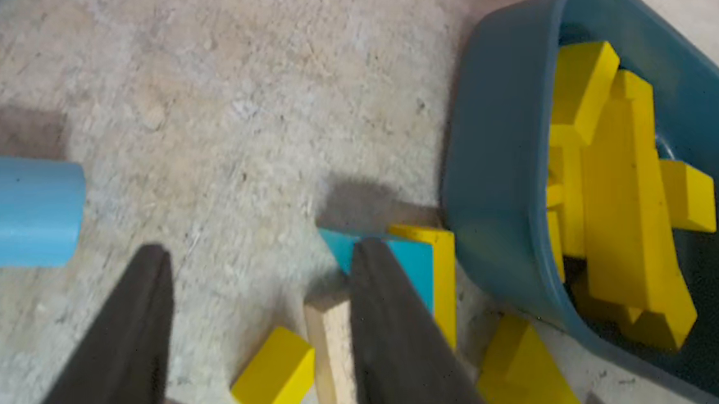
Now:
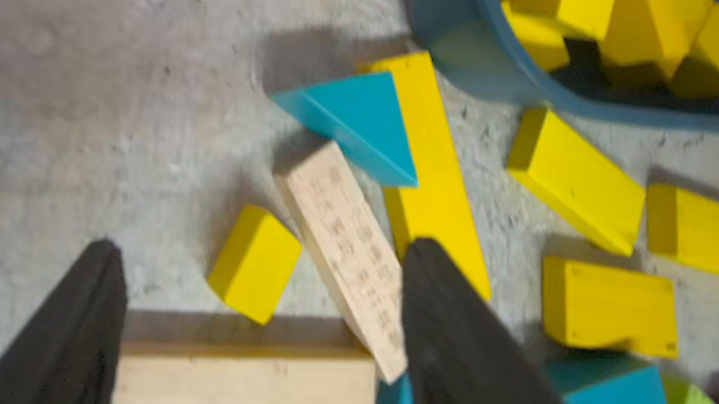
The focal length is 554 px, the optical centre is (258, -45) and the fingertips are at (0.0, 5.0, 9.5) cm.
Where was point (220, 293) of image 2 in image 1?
out of view
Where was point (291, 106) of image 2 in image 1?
[334, 245]
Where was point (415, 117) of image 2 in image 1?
[437, 292]
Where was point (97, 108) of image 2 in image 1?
[183, 193]
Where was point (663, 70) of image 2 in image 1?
[628, 314]
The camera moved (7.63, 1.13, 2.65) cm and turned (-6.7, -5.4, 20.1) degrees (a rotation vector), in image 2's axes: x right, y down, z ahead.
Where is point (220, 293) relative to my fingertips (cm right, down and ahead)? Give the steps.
Match in image 1: out of view, so can't triangulate
Estimated depth ≈ 17.8 cm
Right of the camera ≈ -1.2 cm
Down from the camera ≈ 10.2 cm
From the fingertips = (right, down, depth) − fingertips = (-1.2, 10.2, 17.8) − (0.0, 5.0, 9.5) = (-1.2, 5.2, 8.3) cm
Would the fingertips close on that exact spot? no
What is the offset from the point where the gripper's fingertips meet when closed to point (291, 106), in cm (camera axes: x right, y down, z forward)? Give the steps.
Match in image 1: (334, 245)
Lens distortion: small
With the camera's turn undone = (334, 245) rotated by (6.7, 5.4, -20.1) degrees = (465, 123)
Parallax in x = 465 − 291 = 174 px
Pixels from centre = 465 − 258 = 207 px
Depth = (focal length × move right − pixels from centre × move ahead) / parallax = (554 × 7.63 − 207 × 2.65) / 174 = (4227.02 − 548.55) / 174 = 3678.47 / 174 = 21.1 cm
Right of the camera ≈ 1.3 cm
Down from the camera ≈ 5.4 cm
From the fingertips = (right, down, depth) − fingertips = (1.3, 5.4, 21.1) − (0.0, 5.0, 9.5) = (1.3, 0.4, 11.6) cm
Would the fingertips close on that exact spot? no
